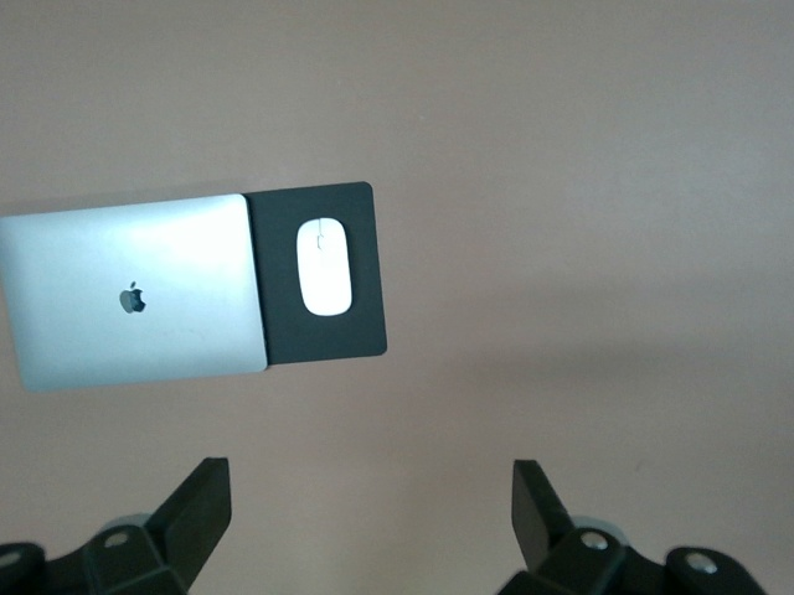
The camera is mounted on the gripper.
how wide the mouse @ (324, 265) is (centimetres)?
6.0 cm
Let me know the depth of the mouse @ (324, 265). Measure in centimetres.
56.2 cm
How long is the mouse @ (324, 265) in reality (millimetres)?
113 mm
